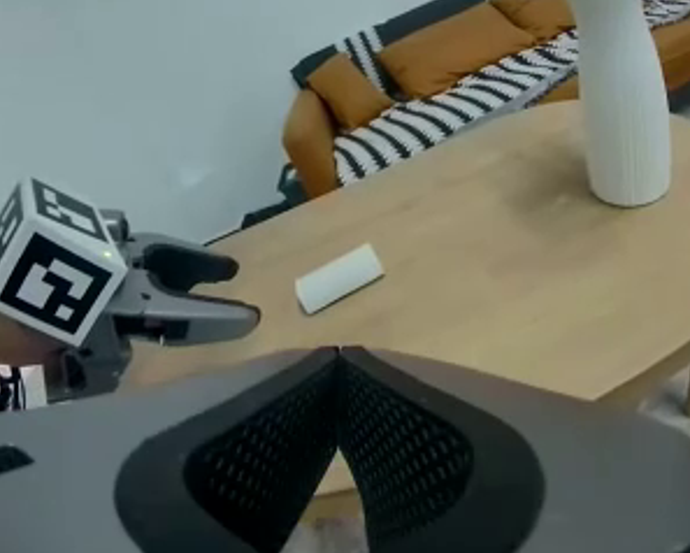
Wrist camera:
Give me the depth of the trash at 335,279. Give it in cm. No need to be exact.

42 centimeters.

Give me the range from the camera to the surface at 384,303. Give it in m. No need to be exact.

0.40 meters.

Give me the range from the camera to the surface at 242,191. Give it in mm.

1650 millimeters.

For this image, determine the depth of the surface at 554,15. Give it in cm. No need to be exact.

92 centimeters.

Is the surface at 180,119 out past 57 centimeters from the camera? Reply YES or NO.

YES.

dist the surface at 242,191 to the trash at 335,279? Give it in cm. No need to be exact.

139 centimeters.

